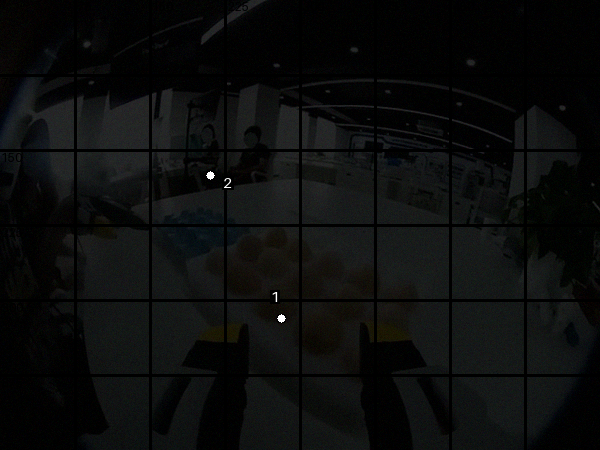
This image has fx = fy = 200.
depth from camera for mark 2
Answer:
Approx. 2175 mm
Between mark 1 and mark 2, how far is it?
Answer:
Approx. 2424 mm
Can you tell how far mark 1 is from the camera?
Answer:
Approx. 173 mm
